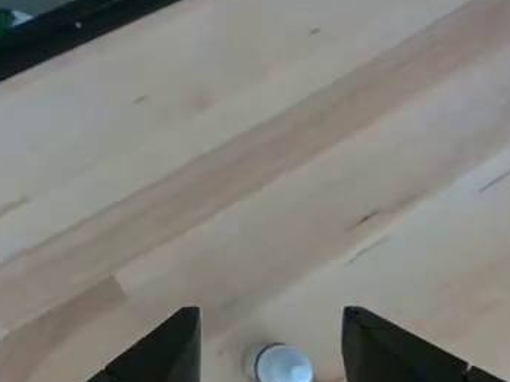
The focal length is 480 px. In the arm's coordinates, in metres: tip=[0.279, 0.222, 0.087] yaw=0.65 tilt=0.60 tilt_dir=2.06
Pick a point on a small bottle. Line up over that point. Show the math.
Small bottle: at (278, 366)
Going straight down, the gripper lands at: (235, 348)
Gap right in the picture ≈ 0.012 m
Gap up in the picture ≈ -0.008 m
Picture right, in the arm's axes = (cos(yaw), sin(yaw)) = (cos(0.65), sin(0.65)) = (0.796, 0.605)
Picture up, in the arm's axes = (-sin(yaw), cos(yaw)) = (-0.605, 0.796)
Move = gap right × picture right + gap up × picture up = 0.012 × (0.796, 0.605) + (-0.008) × (-0.605, 0.796) = (0.014, 0.001) m
Goal = tip + move = (0.279, 0.222) + (0.014, 0.001) = (0.293, 0.223) m
Length of the move = √(0.014² + 0.001²) = 0.014 m
Lined up to begin with (within 0.02 m)? 0.014 < 0.02, so yes
